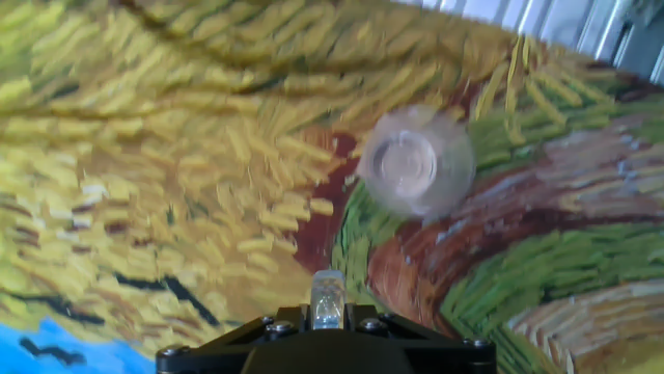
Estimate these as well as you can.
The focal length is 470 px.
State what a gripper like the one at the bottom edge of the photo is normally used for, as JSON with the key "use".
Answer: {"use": "grasping and holding objects"}
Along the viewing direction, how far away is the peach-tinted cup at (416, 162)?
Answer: 39.7 centimeters
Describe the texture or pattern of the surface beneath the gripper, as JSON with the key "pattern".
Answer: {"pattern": "painting-like brushstrokes"}
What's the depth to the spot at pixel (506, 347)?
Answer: 46.1 centimeters
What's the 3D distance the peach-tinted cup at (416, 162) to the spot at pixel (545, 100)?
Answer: 16.3 centimeters
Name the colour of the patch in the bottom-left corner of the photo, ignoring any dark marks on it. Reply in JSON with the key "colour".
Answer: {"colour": "blue"}
